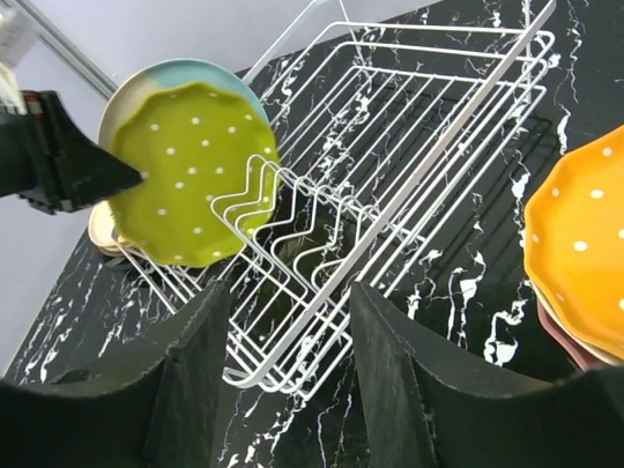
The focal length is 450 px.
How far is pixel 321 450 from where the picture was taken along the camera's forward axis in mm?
374

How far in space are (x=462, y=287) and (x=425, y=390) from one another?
0.343 meters

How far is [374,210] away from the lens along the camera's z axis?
19.12 inches

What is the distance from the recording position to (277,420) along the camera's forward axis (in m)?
0.408

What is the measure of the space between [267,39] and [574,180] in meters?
0.580

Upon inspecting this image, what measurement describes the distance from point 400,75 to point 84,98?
665mm

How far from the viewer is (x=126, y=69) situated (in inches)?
35.44

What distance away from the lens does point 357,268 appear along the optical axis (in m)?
0.457

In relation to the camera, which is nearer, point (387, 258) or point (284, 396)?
point (284, 396)

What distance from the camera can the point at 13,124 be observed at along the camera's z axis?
0.340 m

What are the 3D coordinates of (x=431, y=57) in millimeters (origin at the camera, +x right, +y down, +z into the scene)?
(152, -225, 581)

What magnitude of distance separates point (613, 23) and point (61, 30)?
88.9 centimetres

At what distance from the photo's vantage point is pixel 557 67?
47.1 cm

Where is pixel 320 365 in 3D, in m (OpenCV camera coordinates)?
(0.008, 0.122, 0.419)

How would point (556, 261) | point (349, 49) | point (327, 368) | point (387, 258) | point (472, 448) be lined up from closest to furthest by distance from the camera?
1. point (472, 448)
2. point (556, 261)
3. point (327, 368)
4. point (387, 258)
5. point (349, 49)

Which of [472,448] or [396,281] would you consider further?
[396,281]

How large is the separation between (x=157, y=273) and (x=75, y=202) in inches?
10.19

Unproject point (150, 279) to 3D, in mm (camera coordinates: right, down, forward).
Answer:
(-217, 61, 601)

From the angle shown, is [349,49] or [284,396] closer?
[284,396]

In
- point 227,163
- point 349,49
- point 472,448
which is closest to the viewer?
point 472,448

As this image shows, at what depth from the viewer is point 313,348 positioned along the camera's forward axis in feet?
1.419

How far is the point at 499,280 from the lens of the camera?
37.9cm

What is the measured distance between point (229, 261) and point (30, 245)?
0.480 metres
